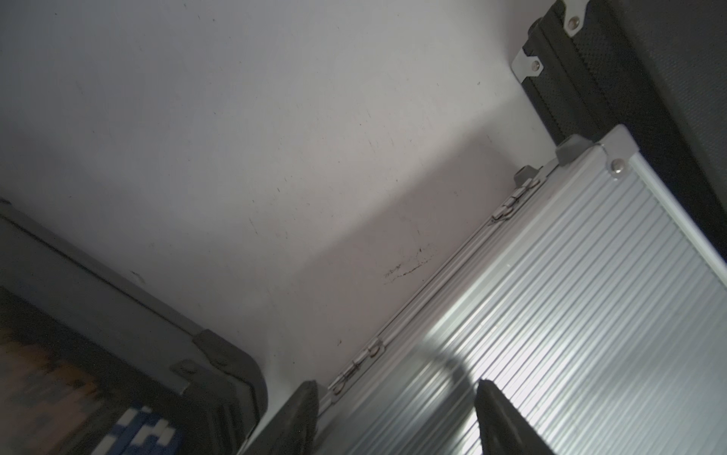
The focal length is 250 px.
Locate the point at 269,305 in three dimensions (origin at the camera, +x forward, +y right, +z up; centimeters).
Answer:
(14.3, -5.8, -3.9)

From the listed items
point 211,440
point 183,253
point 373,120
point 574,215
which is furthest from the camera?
point 373,120

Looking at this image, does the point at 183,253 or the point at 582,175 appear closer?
the point at 582,175

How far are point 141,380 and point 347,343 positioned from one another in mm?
89

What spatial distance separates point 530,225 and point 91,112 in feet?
0.774

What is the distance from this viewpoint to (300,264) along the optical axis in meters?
0.149

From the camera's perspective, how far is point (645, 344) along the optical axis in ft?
0.360

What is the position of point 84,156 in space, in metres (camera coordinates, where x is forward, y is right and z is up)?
(0.140, -0.159, 0.039)

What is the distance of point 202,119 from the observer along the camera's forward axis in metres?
0.152

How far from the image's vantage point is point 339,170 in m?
0.160

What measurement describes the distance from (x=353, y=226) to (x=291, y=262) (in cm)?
4.1

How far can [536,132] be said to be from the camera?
0.601ft

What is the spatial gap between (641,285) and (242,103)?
225 mm

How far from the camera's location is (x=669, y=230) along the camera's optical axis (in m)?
0.115

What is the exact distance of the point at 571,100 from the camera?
6.54 inches

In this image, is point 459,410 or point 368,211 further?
point 368,211

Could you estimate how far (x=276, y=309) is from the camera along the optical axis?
0.143 m

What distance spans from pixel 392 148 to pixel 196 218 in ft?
0.406

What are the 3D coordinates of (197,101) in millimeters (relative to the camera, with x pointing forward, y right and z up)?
(152, -105, 73)

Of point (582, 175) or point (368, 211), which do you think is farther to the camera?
point (368, 211)

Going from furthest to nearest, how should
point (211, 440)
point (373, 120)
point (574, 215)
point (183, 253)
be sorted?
point (373, 120) → point (183, 253) → point (574, 215) → point (211, 440)

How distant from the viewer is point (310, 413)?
8.1cm

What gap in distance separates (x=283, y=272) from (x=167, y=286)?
0.202ft
